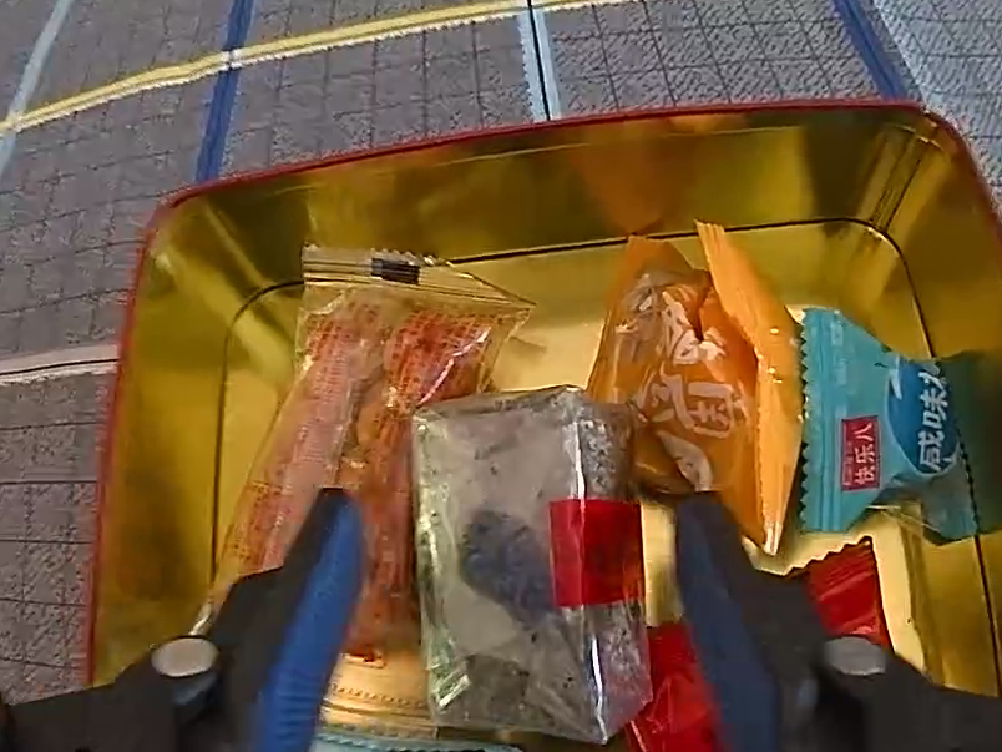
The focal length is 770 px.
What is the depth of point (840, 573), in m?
0.14
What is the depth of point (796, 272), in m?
0.18
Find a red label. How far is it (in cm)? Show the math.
Position in the image: (595, 538)
Endpoints: (594, 500), (598, 604)
Apparent span = sqrt((598 - 594)^2 + (604 - 500)^2) = 104 px
True span: about 1.8 cm
Distance = focal length * true span / apparent span = 770 * 1.8 / 104 = 13.3 cm
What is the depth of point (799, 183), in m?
0.17
